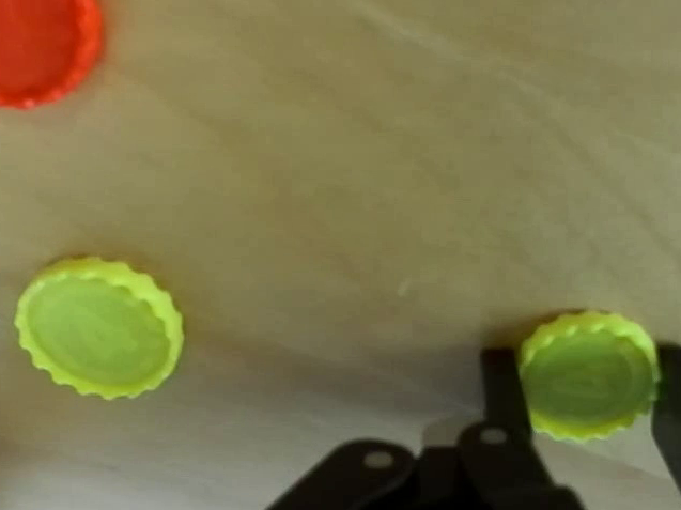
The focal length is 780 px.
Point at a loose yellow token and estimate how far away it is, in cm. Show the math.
Pixel: (98, 329)
Edge pixels: (15, 312), (183, 344)
Size in pixels = √((183 − 15)² + (344 − 312)²) = 171 px
Physical size ≈ 3.3 cm
Distance = focal length × physical size / size in pixels = 780 × 3.3 / 171 = 15.1 cm
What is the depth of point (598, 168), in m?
0.146
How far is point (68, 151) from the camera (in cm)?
14.3
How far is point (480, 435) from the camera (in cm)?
12.7
